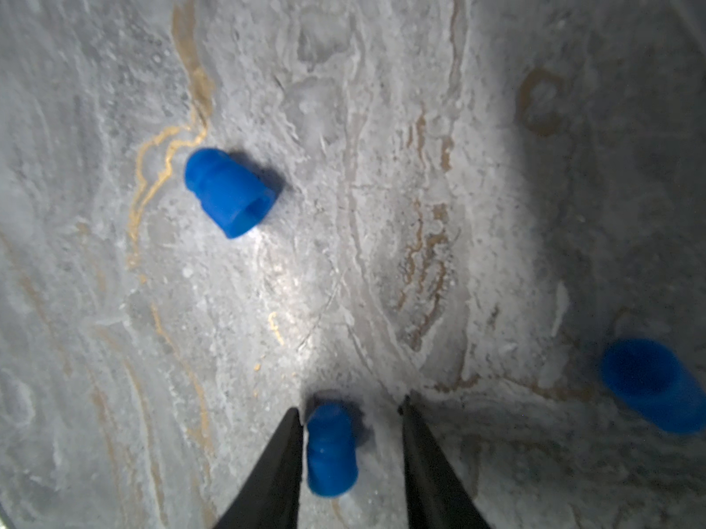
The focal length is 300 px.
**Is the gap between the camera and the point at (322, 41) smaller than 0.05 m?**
No

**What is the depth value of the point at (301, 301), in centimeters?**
9.1 cm

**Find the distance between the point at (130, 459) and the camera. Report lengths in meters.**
0.116 m

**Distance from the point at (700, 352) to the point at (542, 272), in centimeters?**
4.7 cm

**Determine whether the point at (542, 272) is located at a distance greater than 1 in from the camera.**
Yes

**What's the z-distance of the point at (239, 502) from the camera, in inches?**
2.4 in

